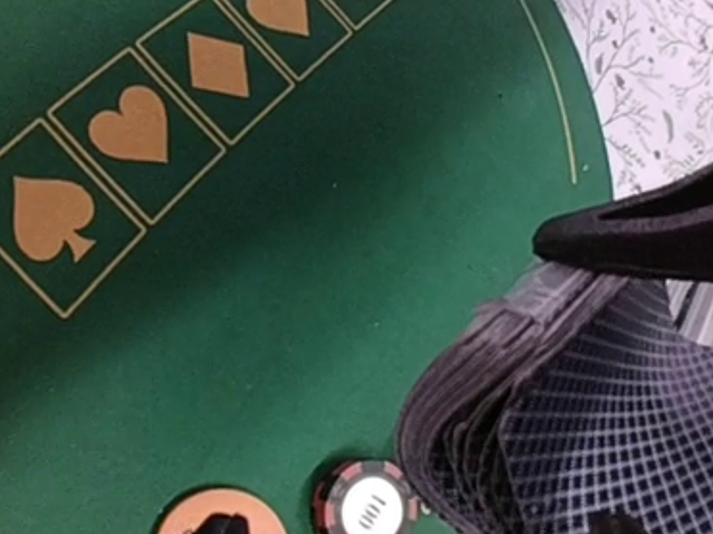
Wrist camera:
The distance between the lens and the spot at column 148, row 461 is 20.3 cm.
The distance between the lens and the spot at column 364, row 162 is 27.5 cm.
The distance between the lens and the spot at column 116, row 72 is 22.3 cm.
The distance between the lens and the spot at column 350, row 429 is 24.5 cm.
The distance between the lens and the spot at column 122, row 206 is 21.6 cm.
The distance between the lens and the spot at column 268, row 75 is 25.8 cm.
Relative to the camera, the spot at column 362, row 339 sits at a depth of 25.6 cm.
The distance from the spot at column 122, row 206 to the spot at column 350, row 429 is 11.7 cm.
